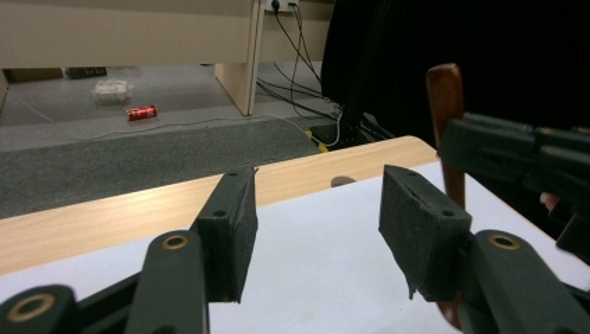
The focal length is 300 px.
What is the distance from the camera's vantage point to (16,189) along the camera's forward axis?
3.673 feet

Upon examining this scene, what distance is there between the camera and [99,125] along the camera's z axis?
1502mm

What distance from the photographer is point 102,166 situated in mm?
1297

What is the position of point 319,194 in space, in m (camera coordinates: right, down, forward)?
(0.034, 0.036, 0.411)

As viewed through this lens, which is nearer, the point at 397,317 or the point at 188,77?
the point at 397,317

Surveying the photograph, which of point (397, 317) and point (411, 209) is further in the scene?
point (397, 317)

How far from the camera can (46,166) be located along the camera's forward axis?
4.059 ft

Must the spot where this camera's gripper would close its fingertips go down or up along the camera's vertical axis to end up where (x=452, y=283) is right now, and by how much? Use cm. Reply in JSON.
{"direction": "down", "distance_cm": 2.1}

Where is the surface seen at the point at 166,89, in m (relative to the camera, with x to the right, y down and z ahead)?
(-0.807, -0.492, 1.898)

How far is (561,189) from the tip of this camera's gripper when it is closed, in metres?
0.10

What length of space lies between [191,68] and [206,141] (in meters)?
0.91

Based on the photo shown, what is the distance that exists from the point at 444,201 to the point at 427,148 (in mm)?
574

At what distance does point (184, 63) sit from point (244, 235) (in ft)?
5.12

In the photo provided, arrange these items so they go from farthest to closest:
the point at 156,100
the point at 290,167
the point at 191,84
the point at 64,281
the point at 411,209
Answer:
the point at 191,84, the point at 156,100, the point at 290,167, the point at 64,281, the point at 411,209

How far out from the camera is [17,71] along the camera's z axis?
64.34 inches

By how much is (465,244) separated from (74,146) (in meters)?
1.65

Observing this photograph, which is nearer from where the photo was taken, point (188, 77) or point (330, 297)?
point (330, 297)

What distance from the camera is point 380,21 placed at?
1.31 meters

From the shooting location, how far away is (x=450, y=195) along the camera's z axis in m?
0.17

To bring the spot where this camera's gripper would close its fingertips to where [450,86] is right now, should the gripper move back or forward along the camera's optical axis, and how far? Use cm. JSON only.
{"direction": "forward", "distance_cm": 4.2}

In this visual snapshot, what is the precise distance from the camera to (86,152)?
1343 mm

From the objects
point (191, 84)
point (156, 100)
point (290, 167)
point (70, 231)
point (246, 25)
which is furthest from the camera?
point (191, 84)

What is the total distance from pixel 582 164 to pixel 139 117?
69.47 inches

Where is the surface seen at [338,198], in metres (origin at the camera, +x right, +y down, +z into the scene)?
(0.061, 0.042, 0.412)

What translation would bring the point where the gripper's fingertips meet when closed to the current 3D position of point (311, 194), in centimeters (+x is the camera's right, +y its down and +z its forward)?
(1.5, 3.1, 33.0)

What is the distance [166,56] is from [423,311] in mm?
1468

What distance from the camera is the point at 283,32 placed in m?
1.57
